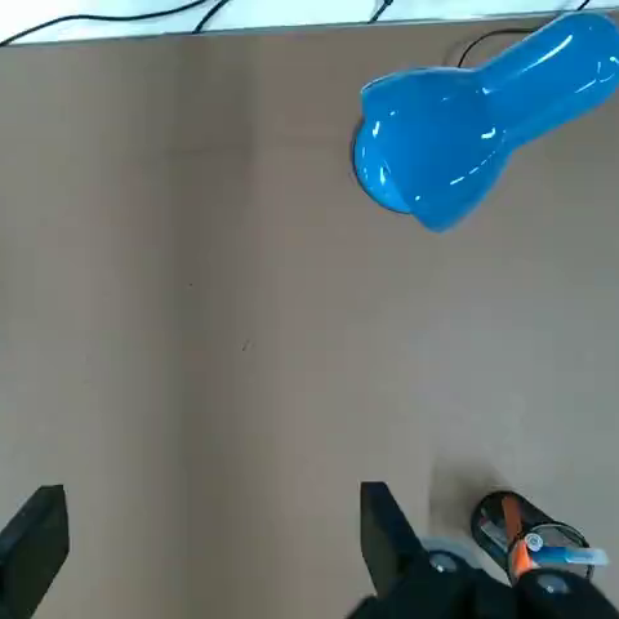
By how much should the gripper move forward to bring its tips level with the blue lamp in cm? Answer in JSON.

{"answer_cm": 15.0}

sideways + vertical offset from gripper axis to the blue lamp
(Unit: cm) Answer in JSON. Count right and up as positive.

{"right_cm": 12.1, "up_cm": 14.2}

